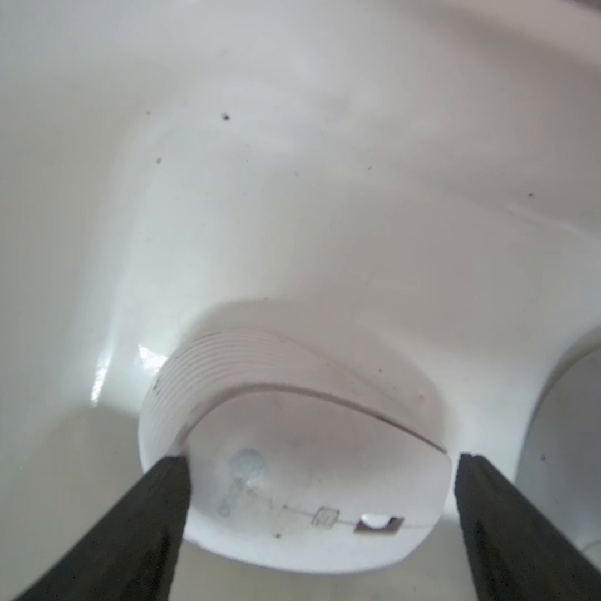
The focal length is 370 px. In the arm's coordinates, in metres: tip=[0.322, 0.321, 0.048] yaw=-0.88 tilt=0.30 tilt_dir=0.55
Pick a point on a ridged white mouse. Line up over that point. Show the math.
Ridged white mouse: at (305, 412)
Spot straight below the gripper: (327, 464)
Error right in the image ≈ -0.005 m
Error up in the image ≈ 0.011 m
Image right, in the arm's axes = (cos(yaw), sin(yaw)) = (cos(-0.88), sin(-0.88)) = (0.637, -0.771)
Image up, in the arm's axes = (-sin(yaw), cos(yaw)) = (0.771, 0.637)
Move = error right * image right + error up * image up = -0.005 * (0.637, -0.771) + 0.011 * (0.771, 0.637) = (0.005, 0.011) m
Target = tip + move = (0.322, 0.321) + (0.005, 0.011) = (0.327, 0.332) m
Length of the move = sqrt(0.005^2 + 0.011^2) = 0.012 m
Lined up before moving (within 0.02 m)? 0.012 < 0.02, so yes
